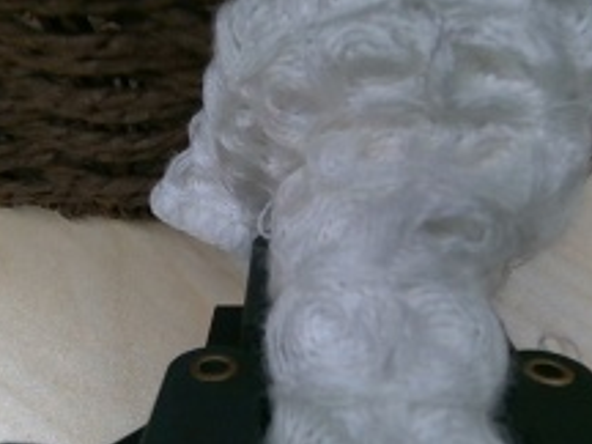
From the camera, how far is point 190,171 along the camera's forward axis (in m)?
0.088

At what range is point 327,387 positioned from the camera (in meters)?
0.063

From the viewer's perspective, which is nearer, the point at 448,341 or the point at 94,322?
the point at 448,341

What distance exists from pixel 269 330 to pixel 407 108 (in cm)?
3.0

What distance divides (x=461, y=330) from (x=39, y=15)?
6.4cm

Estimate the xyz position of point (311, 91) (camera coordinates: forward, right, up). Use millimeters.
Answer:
(64, 2, 14)

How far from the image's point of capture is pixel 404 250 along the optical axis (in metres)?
0.065

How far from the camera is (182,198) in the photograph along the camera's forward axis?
0.297 ft

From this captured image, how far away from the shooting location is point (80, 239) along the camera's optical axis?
130 mm

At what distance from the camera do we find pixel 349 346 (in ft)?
0.207

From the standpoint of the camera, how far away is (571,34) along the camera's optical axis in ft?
0.182

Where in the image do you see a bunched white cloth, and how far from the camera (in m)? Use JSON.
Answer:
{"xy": [407, 176], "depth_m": 0.065}

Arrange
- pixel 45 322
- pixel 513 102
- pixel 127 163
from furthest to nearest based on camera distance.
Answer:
pixel 45 322 > pixel 127 163 > pixel 513 102

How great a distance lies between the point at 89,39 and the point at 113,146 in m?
0.022

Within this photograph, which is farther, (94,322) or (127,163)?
(94,322)

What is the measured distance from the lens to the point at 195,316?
123mm

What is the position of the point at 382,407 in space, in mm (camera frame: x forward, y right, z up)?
(61, 9, -19)

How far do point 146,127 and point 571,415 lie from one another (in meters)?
0.066
